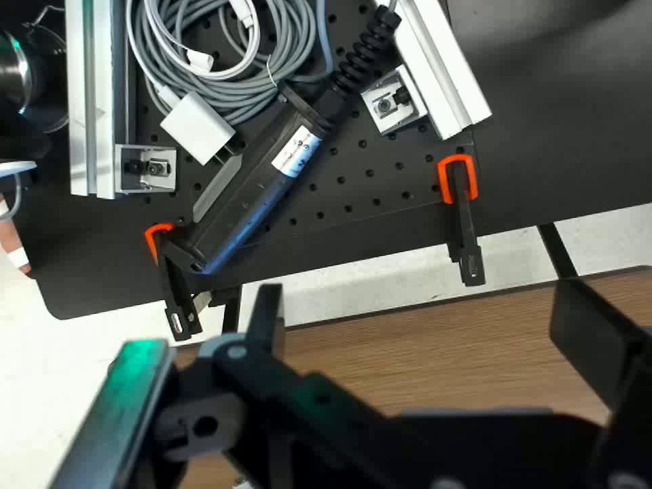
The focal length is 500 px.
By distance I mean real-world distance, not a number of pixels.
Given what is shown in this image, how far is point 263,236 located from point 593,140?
0.32 metres

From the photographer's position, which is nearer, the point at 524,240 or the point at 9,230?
the point at 9,230

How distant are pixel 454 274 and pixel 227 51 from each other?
912mm

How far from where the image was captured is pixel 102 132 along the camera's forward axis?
0.47m

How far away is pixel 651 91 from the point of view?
1.406ft

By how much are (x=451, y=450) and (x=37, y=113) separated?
515 mm

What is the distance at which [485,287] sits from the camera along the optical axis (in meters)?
1.23

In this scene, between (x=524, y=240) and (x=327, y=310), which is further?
(x=327, y=310)

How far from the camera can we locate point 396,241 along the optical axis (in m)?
0.48

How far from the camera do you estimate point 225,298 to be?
1.809 ft

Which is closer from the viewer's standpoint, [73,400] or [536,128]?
[536,128]

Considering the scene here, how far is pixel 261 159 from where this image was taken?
16.76 inches

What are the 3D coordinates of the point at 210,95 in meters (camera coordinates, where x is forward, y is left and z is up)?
(0.450, 0.104, 0.134)

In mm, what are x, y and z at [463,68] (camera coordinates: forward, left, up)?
(410, -114, 145)

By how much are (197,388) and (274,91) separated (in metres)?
0.38

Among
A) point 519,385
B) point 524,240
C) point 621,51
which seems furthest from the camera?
point 524,240

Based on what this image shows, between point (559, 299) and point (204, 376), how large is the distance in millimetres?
110

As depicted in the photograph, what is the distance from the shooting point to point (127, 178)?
484mm

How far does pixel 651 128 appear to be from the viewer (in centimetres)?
43.5

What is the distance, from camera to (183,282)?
1.559 feet

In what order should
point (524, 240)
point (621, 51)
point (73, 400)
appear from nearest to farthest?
point (621, 51)
point (524, 240)
point (73, 400)

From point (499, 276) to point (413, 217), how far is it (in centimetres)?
82.5

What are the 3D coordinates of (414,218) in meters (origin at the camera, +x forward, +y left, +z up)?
(0.476, -0.085, 0.025)
